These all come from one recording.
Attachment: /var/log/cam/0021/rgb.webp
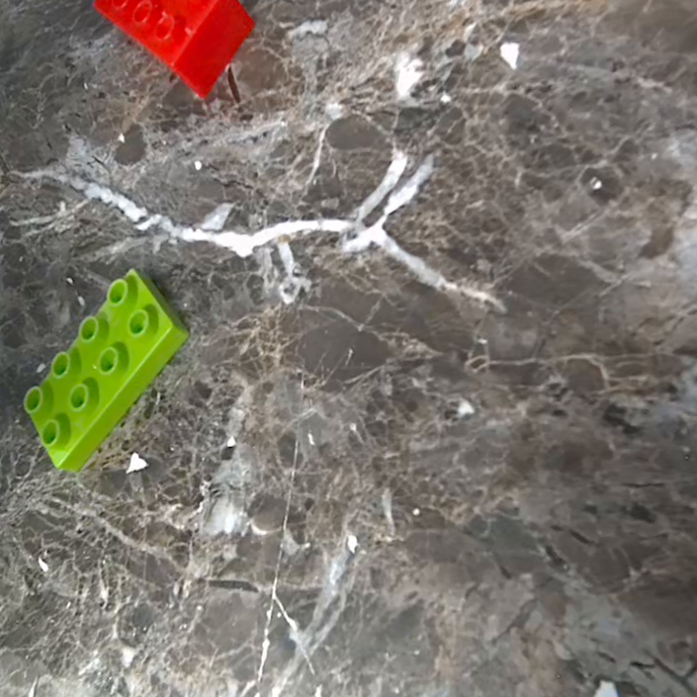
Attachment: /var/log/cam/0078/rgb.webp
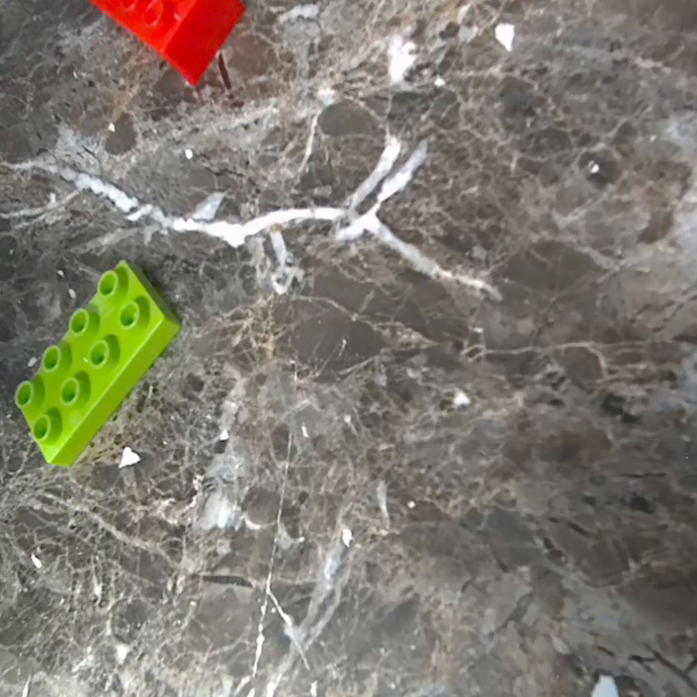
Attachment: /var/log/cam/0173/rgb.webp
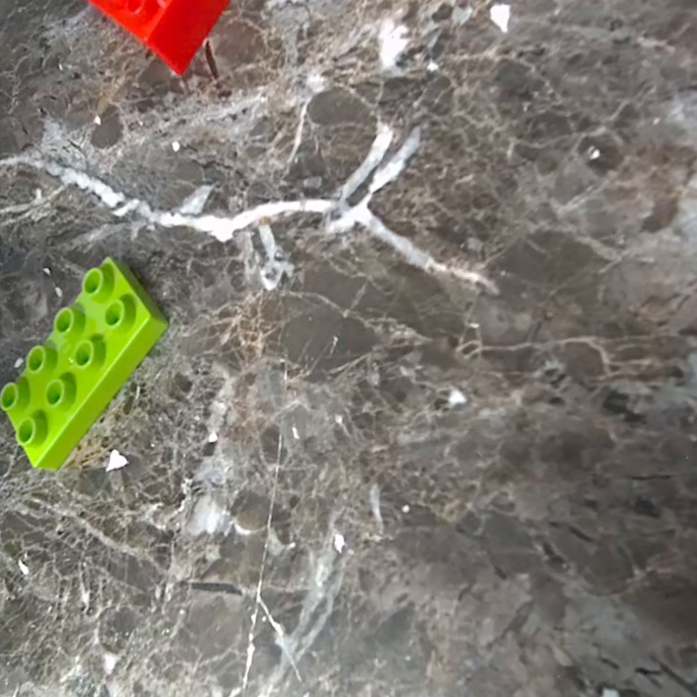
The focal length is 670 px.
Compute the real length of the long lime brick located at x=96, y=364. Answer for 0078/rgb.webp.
63 millimeters
